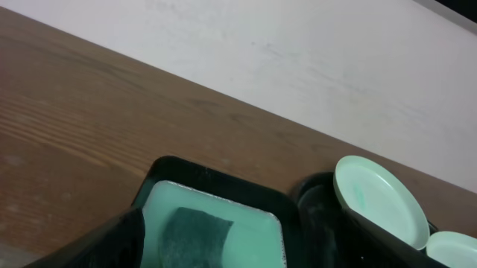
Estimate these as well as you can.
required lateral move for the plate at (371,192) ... right
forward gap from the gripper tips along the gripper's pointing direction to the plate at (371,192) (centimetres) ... 29.1
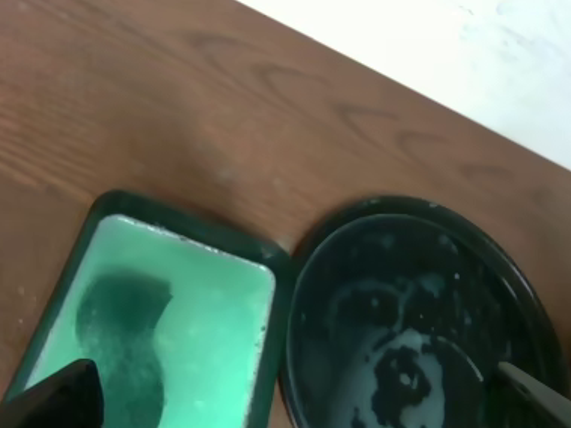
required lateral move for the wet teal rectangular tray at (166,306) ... left
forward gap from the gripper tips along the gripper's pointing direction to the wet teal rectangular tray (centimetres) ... 27.2
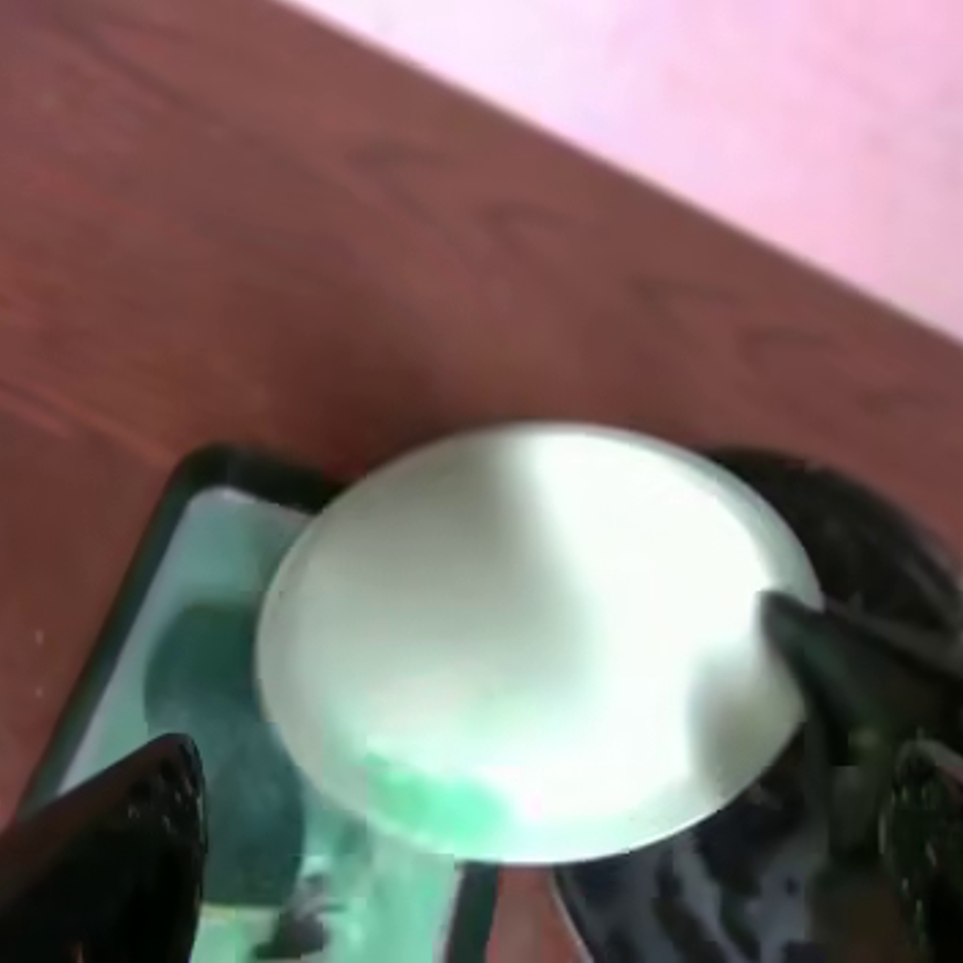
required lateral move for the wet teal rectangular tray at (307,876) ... left
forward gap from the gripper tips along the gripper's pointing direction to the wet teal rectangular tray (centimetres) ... 18.8
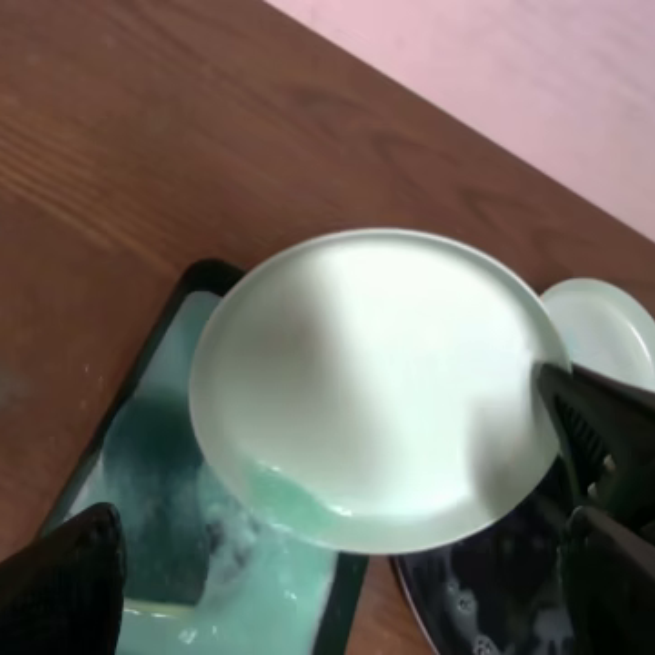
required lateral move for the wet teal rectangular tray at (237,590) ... left
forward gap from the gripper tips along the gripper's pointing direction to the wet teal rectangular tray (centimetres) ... 18.7
